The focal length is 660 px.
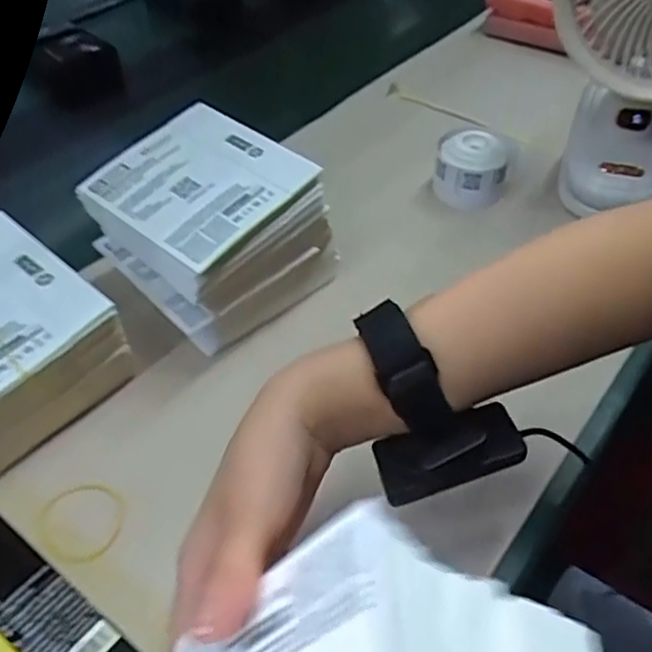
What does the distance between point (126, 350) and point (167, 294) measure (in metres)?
0.045

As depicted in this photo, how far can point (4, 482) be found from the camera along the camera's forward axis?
0.390 m

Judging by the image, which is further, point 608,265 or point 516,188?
point 516,188

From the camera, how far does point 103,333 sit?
0.390 meters

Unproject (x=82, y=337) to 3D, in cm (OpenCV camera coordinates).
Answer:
(-13.9, 0.6, 37.7)

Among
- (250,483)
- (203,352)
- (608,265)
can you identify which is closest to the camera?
(250,483)

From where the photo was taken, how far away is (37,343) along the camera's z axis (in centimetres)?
37.0

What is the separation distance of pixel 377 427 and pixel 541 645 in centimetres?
11.4

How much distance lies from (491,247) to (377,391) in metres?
0.382

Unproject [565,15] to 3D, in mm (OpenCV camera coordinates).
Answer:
(183, -238, 505)

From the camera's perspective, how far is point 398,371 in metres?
0.285

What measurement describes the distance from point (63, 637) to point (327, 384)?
7.54 inches

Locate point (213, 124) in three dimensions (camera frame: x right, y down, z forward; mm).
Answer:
(-80, -143, 467)

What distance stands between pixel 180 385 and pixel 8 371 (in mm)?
116

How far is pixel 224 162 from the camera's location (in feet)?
1.449

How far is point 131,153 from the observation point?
1.488 ft

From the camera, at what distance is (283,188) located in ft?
1.384

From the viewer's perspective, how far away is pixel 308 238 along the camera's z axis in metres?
0.456

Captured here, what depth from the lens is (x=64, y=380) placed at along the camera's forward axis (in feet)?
1.276

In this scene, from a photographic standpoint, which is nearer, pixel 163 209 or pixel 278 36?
pixel 163 209

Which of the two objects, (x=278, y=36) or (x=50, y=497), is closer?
(x=50, y=497)

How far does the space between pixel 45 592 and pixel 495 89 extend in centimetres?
77.2

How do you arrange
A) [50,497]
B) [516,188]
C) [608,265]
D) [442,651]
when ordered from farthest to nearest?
[516,188], [50,497], [608,265], [442,651]
